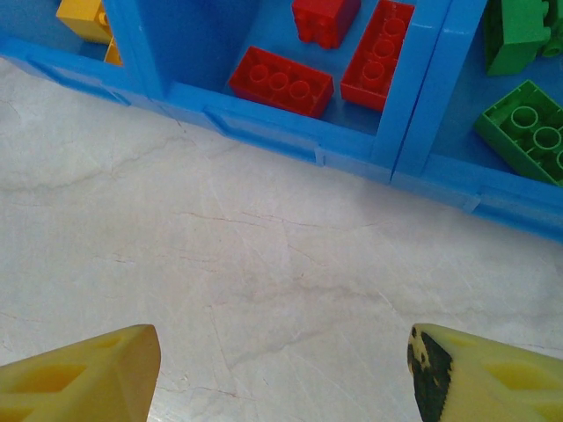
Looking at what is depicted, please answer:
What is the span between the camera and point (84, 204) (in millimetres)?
276

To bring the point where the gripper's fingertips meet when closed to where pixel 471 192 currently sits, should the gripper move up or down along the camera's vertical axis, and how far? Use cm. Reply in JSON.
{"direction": "up", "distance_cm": 4.4}

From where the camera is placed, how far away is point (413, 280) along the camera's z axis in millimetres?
208

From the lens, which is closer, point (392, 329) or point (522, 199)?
point (522, 199)

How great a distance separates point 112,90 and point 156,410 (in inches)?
8.54

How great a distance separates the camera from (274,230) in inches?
9.25

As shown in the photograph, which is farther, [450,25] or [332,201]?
[332,201]

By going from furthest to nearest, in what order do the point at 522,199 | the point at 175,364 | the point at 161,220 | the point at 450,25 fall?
the point at 161,220, the point at 175,364, the point at 522,199, the point at 450,25

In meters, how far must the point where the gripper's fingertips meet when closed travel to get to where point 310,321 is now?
0.131

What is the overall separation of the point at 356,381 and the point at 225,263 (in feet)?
0.364

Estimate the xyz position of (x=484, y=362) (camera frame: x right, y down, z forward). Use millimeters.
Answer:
(41, 30, 68)

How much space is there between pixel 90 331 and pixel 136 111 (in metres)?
0.175

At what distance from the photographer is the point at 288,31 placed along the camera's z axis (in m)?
0.258

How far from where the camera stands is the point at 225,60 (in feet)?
0.820

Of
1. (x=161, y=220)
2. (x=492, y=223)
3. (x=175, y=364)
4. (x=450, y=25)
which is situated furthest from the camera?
(x=161, y=220)

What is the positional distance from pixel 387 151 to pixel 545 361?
11.3 centimetres

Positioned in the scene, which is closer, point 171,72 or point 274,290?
point 171,72

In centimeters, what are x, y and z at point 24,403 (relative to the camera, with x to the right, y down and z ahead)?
(-4.2, 3.2, 5.7)

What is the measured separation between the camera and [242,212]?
0.243 m

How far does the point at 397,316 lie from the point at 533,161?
0.370ft

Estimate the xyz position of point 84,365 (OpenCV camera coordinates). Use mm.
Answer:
(-39, 31, 69)

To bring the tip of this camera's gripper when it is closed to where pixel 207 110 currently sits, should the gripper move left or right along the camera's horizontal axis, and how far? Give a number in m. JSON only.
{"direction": "left", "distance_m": 0.043}

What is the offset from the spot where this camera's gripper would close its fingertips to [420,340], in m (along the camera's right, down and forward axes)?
(0.034, -0.003, -0.008)

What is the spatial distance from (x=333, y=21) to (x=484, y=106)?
110 millimetres

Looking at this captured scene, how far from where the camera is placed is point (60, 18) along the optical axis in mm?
273

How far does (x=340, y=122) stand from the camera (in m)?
0.235

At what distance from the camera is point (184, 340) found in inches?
9.24
